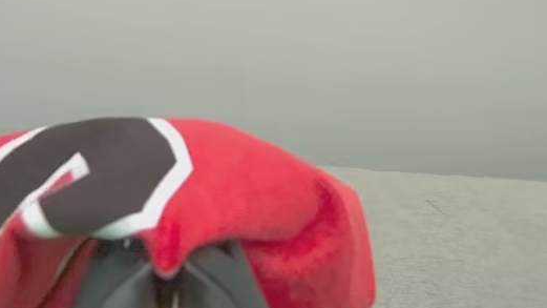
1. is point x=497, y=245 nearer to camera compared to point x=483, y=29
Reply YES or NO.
YES
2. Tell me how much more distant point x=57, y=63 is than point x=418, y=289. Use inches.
Approximately 7.6 inches
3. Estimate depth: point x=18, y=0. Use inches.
Approximately 19.9 inches
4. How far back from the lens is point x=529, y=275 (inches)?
Approximately 16.5 inches
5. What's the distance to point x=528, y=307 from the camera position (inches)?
Approximately 15.4 inches
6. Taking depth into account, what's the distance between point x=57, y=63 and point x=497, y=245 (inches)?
Approximately 18.5 inches
